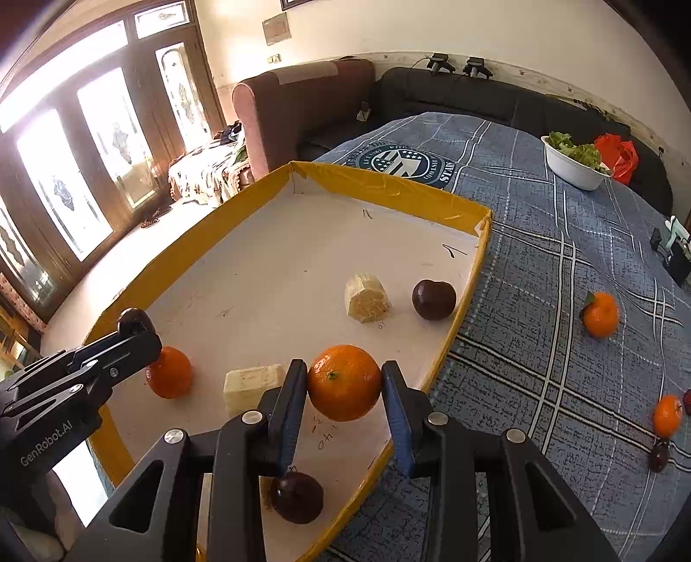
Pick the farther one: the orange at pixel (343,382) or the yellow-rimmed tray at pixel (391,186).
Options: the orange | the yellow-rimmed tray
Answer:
the yellow-rimmed tray
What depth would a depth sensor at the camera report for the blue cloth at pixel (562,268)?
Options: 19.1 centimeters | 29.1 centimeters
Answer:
19.1 centimeters
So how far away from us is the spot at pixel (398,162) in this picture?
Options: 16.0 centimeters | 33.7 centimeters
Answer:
33.7 centimeters
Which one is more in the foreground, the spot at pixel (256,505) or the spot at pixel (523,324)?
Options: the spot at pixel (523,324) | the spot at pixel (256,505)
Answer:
the spot at pixel (256,505)
